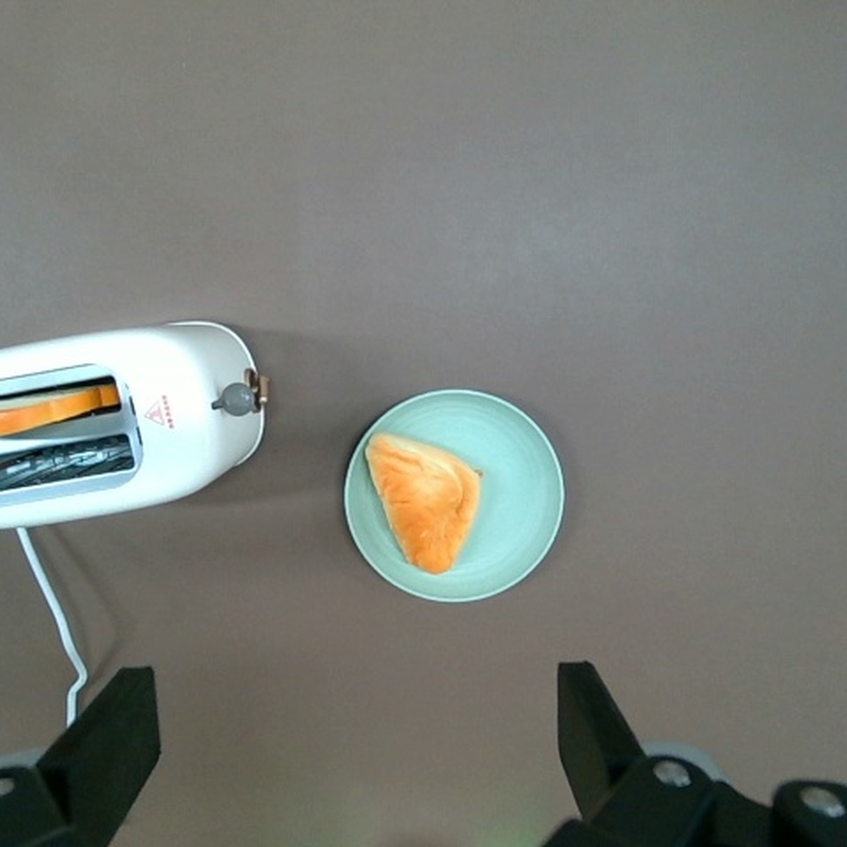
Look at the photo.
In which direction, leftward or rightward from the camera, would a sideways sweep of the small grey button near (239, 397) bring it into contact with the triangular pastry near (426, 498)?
rightward
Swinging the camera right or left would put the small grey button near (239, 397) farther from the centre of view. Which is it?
right
